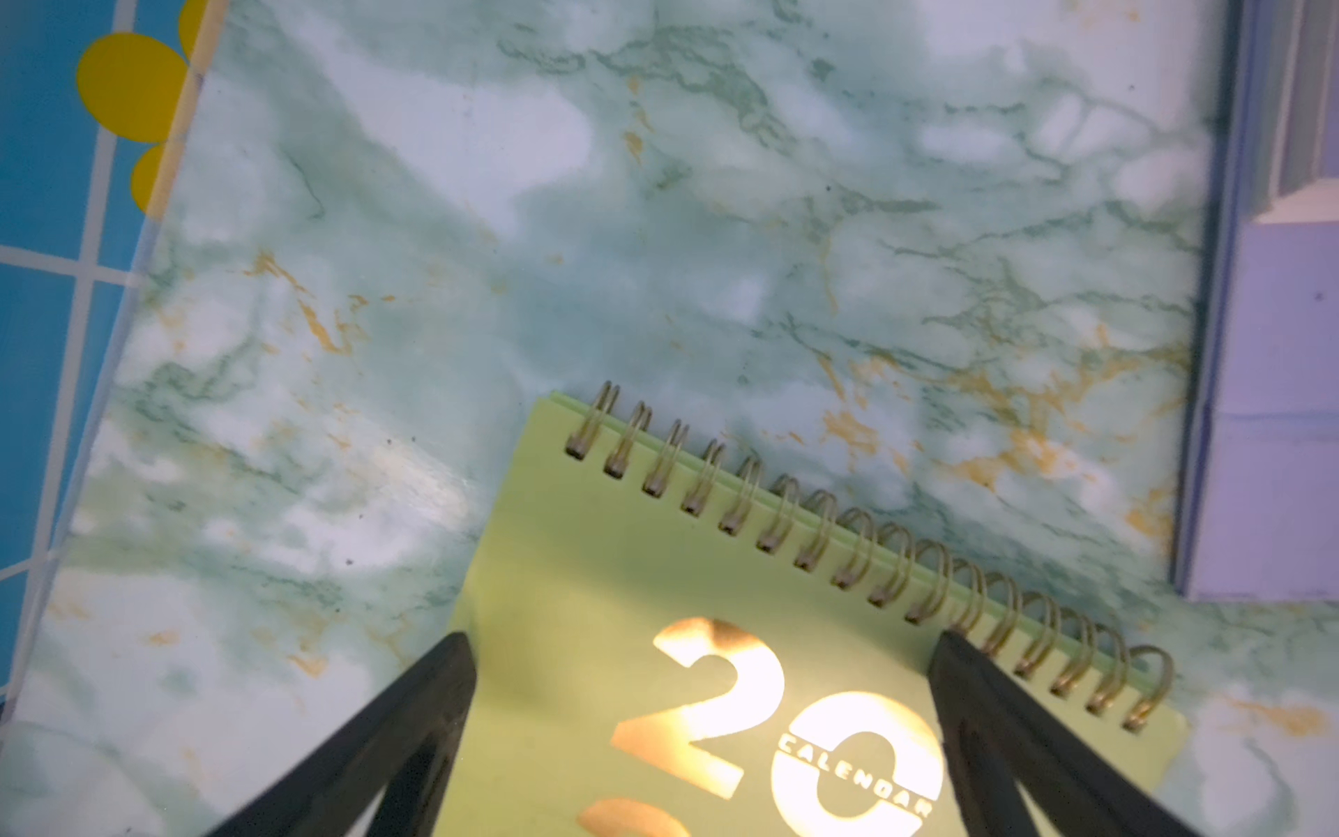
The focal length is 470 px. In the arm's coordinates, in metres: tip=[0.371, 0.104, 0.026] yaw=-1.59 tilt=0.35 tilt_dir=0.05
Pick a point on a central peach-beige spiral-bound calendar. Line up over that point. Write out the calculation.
Central peach-beige spiral-bound calendar: at (704, 626)
Where the gripper would land: (693, 637)
Gap right in the picture ≈ 0.002 m
Gap up in the picture ≈ 0.003 m
Picture right, in the arm's axes = (cos(yaw), sin(yaw)) = (cos(-1.59), sin(-1.59)) = (-0.019, -1.000)
Picture up, in the arm's axes = (-sin(yaw), cos(yaw)) = (1.000, -0.019)
Move = gap right · picture right + gap up · picture up = 0.002 · (-0.019, -1.000) + 0.003 · (1.000, -0.019) = (0.003, -0.002) m
Target = tip + move = (0.371, 0.104) + (0.003, -0.002) = (0.374, 0.102) m
Distance to move = √(0.003² + (-0.002)²) = 0.004 m
Lined up already (within 0.02 m)? 0.004 < 0.02, so yes
